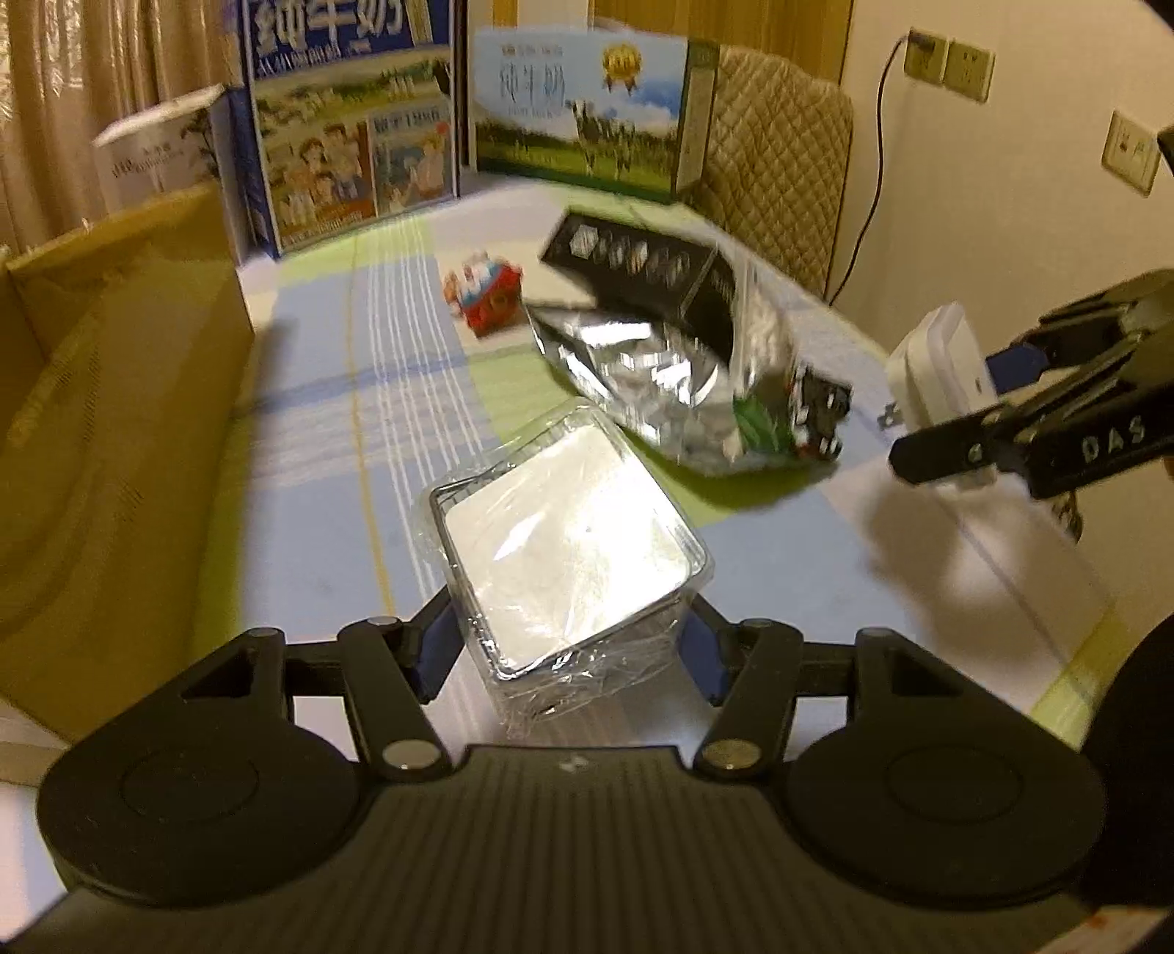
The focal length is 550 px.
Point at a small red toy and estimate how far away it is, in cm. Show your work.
Position in the image: (488, 294)
Opposite edges: (461, 315), (520, 269)
Span in the image = √((520 − 461)² + (315 − 269)²) = 75 px
Actual span ≈ 5.1 cm
Depth = focal length × actual span ÷ span in the image = 550 × 5.1 ÷ 75 = 37.4 cm
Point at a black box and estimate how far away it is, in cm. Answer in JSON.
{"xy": [646, 267], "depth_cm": 28.7}
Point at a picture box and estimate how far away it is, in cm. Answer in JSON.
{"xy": [353, 162], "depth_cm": 45.2}
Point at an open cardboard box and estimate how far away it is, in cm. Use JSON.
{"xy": [111, 412], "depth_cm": 15.4}
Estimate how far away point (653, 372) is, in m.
0.286
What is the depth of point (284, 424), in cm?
30.1
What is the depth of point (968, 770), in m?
0.045
